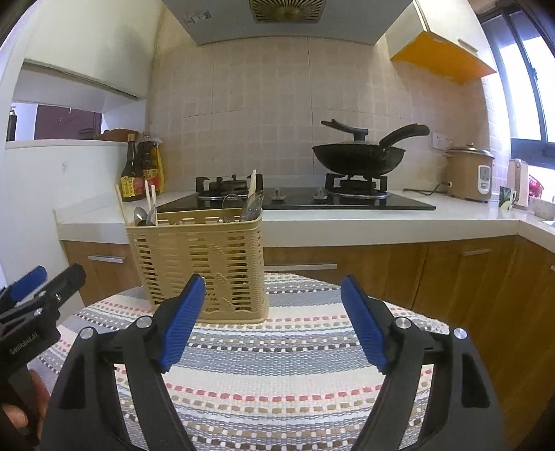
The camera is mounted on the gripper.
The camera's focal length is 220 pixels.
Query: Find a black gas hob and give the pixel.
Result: (297, 202)
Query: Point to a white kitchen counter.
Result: (346, 224)
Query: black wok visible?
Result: Yes.
